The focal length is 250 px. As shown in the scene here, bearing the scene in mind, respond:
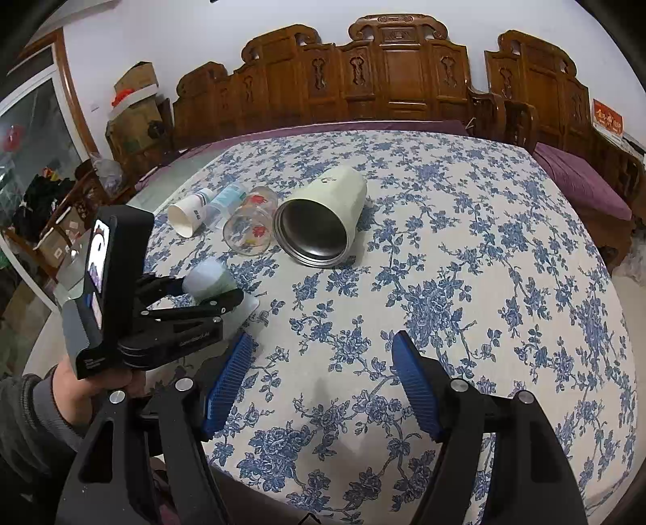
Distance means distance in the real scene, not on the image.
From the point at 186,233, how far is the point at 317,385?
36.6cm

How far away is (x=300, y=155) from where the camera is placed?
575 millimetres

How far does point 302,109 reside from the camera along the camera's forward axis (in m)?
1.233

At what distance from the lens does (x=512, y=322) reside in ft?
0.641

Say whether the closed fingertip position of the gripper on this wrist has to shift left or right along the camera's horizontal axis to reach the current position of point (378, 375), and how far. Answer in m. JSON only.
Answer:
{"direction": "right", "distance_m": 0.048}

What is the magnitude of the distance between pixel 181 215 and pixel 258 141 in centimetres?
51.4

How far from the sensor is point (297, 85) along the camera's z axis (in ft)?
3.769

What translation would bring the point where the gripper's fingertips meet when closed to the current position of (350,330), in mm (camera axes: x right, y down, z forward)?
(27, 19, 104)

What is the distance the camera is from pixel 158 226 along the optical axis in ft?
1.583

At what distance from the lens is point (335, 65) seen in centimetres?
101.2

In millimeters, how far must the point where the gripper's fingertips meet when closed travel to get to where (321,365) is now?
97

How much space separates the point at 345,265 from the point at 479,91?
40.47 inches

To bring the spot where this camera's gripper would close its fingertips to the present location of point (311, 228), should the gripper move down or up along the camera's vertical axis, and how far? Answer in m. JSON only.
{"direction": "up", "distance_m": 0.089}

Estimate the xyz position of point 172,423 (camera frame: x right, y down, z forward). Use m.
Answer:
(-0.047, 0.048, 0.057)

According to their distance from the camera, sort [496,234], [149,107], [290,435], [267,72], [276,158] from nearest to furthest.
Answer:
[290,435]
[496,234]
[276,158]
[267,72]
[149,107]

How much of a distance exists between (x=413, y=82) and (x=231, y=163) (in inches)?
40.21

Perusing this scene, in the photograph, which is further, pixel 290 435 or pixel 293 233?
pixel 293 233

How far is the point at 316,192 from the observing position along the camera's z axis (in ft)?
0.835

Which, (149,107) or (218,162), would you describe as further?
(149,107)

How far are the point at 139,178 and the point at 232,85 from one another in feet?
3.167

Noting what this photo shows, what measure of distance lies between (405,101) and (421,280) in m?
1.216

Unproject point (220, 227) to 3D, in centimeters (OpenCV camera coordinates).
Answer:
(-17.7, -7.9, 40.6)

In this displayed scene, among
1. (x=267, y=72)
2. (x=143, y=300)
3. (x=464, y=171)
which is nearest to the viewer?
(x=143, y=300)

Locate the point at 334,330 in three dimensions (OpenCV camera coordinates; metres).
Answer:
(0.012, 0.057, 0.236)

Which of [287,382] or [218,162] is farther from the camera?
[218,162]

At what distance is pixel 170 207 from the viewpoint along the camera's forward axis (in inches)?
14.90

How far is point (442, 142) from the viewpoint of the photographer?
0.524m
